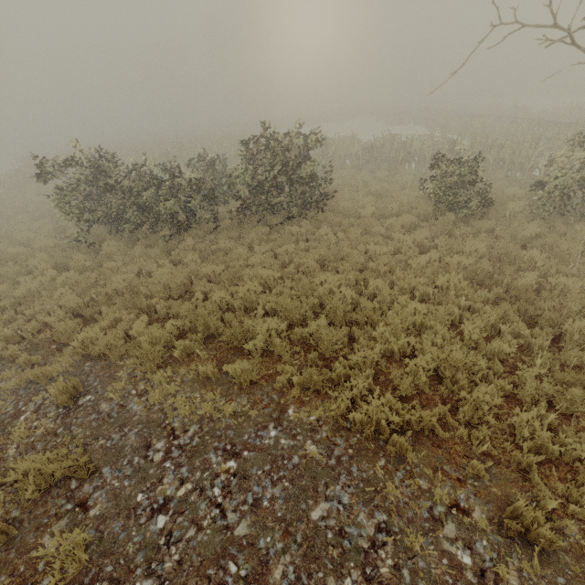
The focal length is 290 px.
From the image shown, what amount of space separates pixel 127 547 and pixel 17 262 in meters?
10.8

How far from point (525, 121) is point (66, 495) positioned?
28808 mm

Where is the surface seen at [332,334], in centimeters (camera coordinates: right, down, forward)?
(78, 82, 576)

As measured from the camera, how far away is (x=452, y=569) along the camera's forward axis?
3.19 meters

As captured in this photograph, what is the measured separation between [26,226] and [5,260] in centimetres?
538

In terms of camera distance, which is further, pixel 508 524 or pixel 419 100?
pixel 419 100

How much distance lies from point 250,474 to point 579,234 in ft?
33.0

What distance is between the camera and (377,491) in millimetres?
3875

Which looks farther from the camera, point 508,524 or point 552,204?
point 552,204

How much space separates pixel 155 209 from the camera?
10609mm

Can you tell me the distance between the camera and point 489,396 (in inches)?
165

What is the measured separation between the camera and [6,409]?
563 cm

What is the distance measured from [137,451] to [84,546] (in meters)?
1.27

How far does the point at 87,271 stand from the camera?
1007 cm

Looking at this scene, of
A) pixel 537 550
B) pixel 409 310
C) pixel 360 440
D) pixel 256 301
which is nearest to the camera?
pixel 537 550

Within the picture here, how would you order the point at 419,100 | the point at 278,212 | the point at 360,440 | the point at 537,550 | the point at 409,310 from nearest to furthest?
1. the point at 537,550
2. the point at 360,440
3. the point at 409,310
4. the point at 278,212
5. the point at 419,100

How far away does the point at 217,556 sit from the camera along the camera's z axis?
3.48 m

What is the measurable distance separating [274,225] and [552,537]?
33.6 feet

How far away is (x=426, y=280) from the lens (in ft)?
24.0

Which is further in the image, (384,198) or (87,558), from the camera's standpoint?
(384,198)

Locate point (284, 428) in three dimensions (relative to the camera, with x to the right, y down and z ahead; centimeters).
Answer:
(-13, 220, 474)
